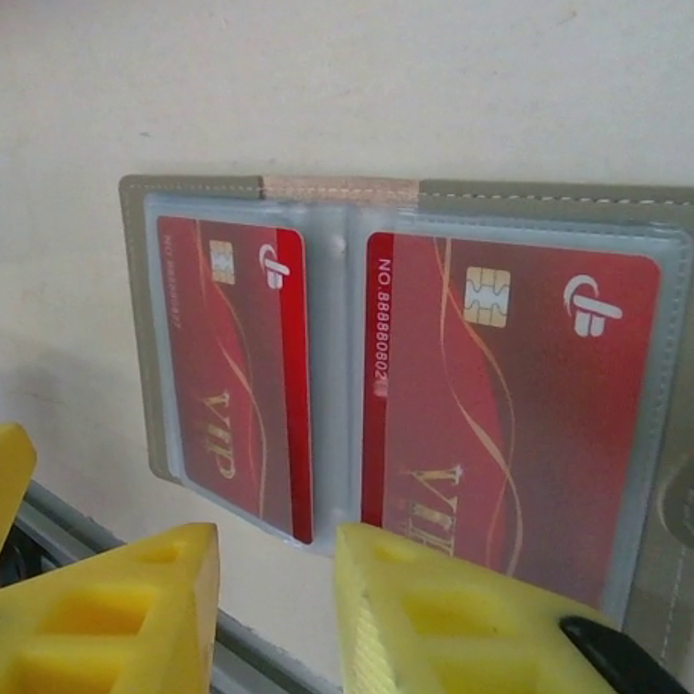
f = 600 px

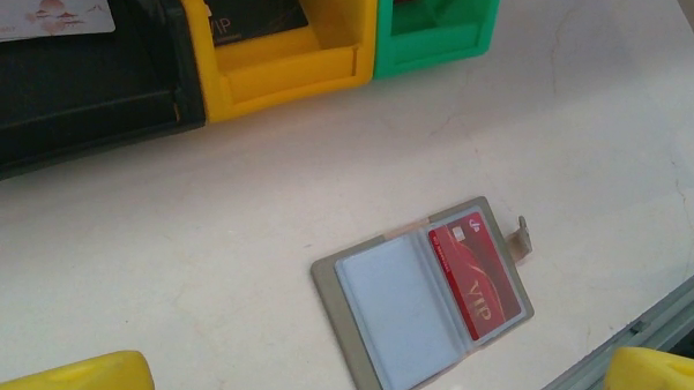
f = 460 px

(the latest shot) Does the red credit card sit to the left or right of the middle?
Right
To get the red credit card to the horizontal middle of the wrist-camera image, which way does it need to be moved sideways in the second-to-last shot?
Right
